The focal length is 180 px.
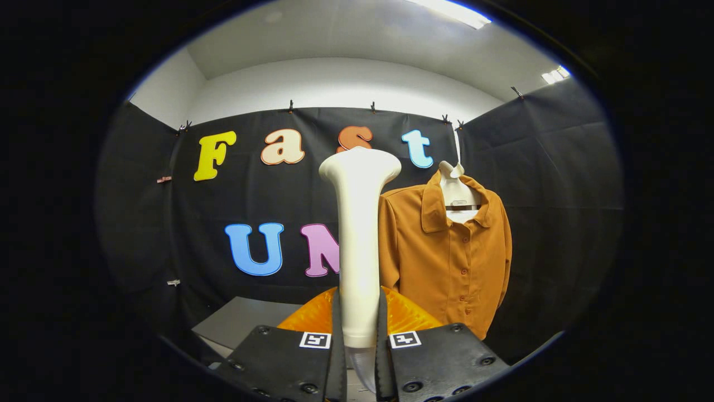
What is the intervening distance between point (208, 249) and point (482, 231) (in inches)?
46.00

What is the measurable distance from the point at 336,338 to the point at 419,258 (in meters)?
0.356

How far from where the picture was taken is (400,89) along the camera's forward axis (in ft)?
3.779

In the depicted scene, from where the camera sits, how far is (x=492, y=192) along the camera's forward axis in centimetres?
46.9

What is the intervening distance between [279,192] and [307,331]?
0.865 metres

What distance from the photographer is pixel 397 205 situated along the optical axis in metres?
0.416

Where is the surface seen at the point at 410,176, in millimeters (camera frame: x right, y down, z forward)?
(290, -216, 1025)

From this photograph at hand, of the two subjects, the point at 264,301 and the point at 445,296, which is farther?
the point at 264,301

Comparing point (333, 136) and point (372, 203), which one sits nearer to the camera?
point (372, 203)

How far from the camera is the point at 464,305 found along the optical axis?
37.6 cm

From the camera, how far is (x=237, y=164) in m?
0.769

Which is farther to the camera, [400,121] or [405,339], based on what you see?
[400,121]

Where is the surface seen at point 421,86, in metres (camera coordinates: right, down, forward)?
(0.549, -1.256, 1.224)

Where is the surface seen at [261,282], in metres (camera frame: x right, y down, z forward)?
(-0.503, 0.432, 0.756)

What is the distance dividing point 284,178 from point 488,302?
103.1 centimetres

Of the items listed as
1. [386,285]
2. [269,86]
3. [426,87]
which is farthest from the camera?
[426,87]

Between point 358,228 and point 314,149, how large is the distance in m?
0.892

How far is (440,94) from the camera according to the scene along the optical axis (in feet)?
4.156

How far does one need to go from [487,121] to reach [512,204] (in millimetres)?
669

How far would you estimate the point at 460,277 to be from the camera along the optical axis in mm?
385

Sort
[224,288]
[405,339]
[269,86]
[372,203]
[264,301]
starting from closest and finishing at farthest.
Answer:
[405,339], [372,203], [264,301], [224,288], [269,86]

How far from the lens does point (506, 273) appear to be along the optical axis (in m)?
0.418

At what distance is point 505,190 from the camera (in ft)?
2.631
